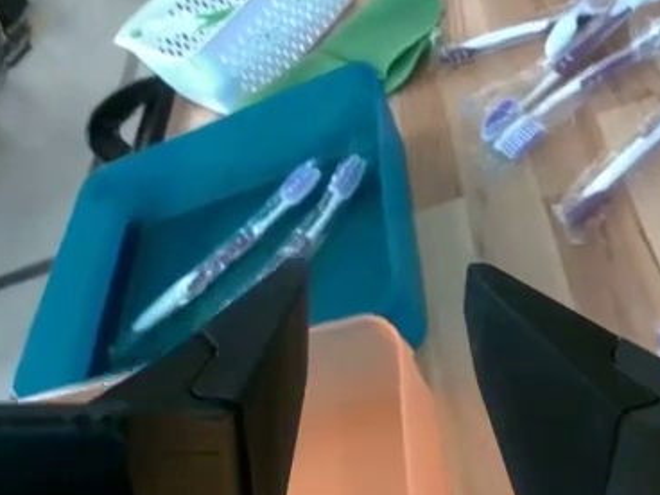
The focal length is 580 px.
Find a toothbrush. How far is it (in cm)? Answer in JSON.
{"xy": [300, 183], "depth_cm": 41.7}
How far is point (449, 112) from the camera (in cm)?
42.0
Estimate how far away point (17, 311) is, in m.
2.198
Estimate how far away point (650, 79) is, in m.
0.353
